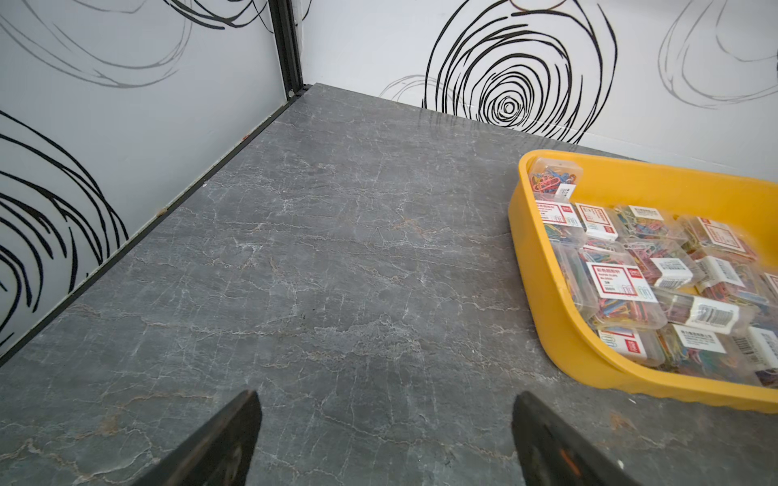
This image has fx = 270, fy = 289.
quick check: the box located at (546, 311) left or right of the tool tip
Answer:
To line up with the box located at (546, 311), the gripper must shift right.
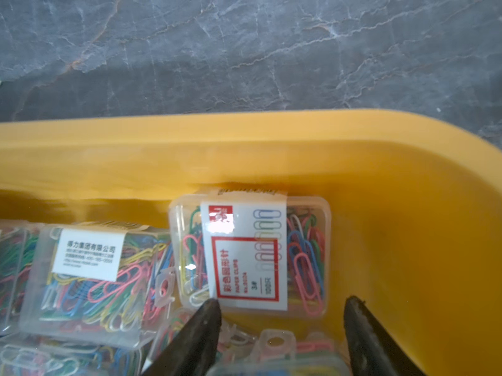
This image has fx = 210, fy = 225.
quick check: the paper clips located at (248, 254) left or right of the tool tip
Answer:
To line up with the paper clips located at (248, 254), the gripper must shift left.
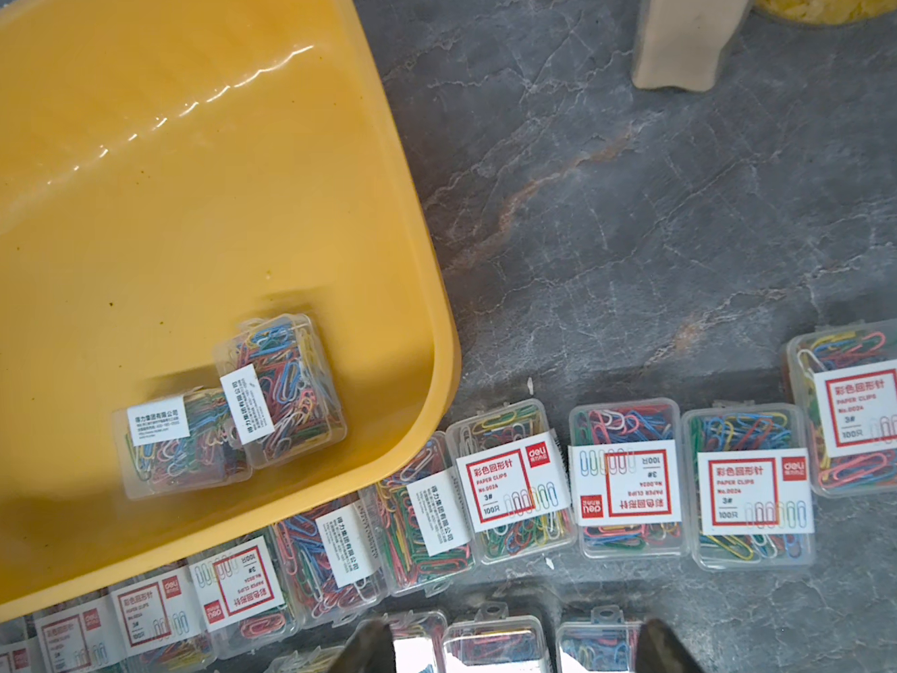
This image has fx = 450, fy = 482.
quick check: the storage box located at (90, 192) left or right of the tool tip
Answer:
To line up with the storage box located at (90, 192), the gripper must shift left.
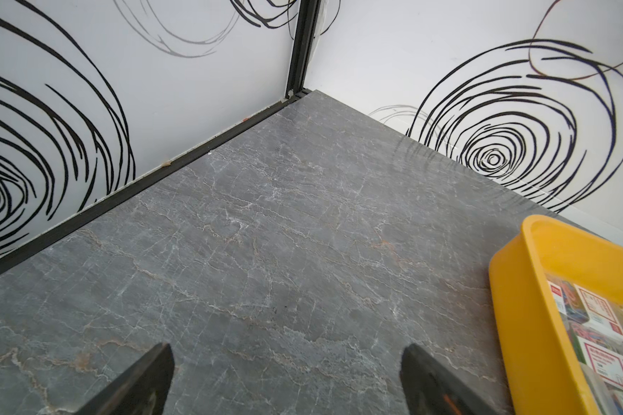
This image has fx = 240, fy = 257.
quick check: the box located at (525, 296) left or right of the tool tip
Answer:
To line up with the box located at (525, 296), the gripper must shift right.
